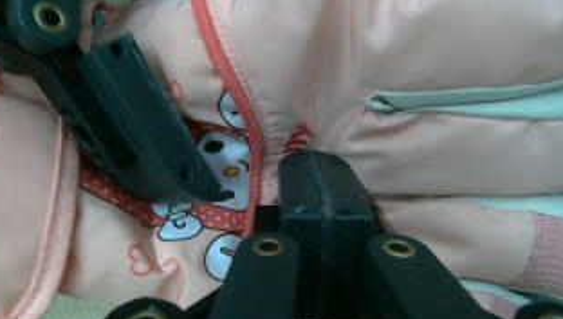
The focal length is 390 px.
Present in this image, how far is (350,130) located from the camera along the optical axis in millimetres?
101

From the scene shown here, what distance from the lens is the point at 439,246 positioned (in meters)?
0.10

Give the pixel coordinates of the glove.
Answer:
(430, 74)

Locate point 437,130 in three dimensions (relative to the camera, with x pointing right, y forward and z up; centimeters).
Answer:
(3.8, 9.8, 0.7)

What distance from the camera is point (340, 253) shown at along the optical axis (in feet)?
0.24

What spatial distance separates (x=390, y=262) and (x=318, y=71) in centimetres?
6.5

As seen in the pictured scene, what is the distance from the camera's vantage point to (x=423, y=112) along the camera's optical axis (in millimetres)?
98

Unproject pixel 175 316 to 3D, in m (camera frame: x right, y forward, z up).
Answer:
(-0.015, 0.056, -0.022)

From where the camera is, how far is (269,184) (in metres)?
0.11

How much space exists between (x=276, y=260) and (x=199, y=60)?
6.4 centimetres

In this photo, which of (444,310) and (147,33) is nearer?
(444,310)

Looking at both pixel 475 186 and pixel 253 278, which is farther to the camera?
pixel 475 186

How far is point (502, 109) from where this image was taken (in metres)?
0.11

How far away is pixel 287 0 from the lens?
97mm

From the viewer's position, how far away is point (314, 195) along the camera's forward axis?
8.1cm

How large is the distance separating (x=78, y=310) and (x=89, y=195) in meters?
0.04

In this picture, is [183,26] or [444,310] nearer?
[444,310]

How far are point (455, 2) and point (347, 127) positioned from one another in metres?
0.04
